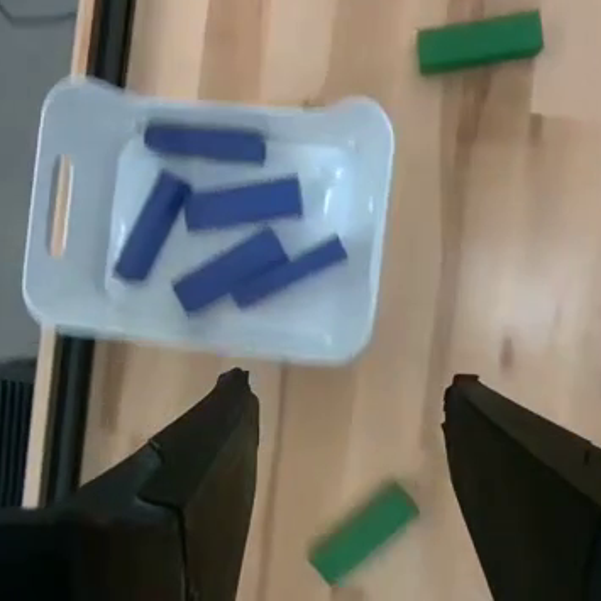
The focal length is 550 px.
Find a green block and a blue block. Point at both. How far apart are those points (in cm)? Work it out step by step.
Green block: pixel (503, 39), depth ≈ 33.3 cm
Blue block: pixel (258, 202), depth ≈ 34.8 cm
Gap in the image plane ≈ 17.9 cm
Depth gap = 34.8 - 33.3 = 1.5 cm
Total distance = √(gap in the image plane² + depth gap²) = √(17.9² + 1.5²) = 18.0 cm
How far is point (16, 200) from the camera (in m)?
1.300
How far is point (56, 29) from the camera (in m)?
1.290
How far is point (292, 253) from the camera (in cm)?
35.8
